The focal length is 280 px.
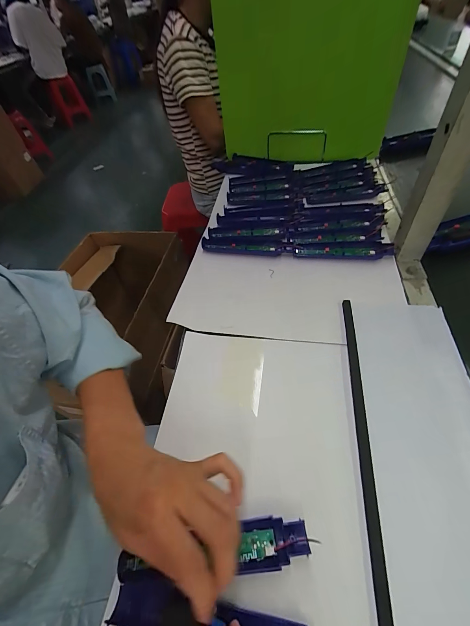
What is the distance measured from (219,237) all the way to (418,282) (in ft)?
1.21

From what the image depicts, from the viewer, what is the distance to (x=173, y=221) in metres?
1.25

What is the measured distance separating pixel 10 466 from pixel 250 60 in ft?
2.15

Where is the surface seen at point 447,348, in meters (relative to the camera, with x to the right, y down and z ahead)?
(0.285, 0.047, 0.372)

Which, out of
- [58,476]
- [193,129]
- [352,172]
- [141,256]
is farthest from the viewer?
[141,256]

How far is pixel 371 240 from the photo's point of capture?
0.52 m

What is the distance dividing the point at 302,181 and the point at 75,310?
598 mm

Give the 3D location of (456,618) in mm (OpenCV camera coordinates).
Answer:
(184, 255, 231)

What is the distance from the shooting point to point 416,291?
45.6 centimetres

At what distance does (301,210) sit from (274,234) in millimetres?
98

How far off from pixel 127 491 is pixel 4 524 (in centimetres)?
11.0

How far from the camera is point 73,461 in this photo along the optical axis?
13.88 inches

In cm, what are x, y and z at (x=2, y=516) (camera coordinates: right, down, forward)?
(-18.8, 16.5, 22.5)

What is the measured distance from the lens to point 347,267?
0.49 meters

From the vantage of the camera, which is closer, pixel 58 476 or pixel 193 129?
pixel 58 476

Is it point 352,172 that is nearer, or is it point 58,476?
point 58,476

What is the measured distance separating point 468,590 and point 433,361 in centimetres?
22.4

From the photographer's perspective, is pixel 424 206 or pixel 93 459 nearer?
pixel 93 459

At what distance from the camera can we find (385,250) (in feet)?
1.61

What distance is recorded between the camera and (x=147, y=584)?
9.90 inches

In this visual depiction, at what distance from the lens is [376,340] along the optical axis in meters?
0.40

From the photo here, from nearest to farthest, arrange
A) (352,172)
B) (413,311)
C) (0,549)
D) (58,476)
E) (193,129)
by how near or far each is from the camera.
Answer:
(0,549) < (58,476) < (413,311) < (352,172) < (193,129)

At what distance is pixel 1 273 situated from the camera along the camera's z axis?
0.878 feet
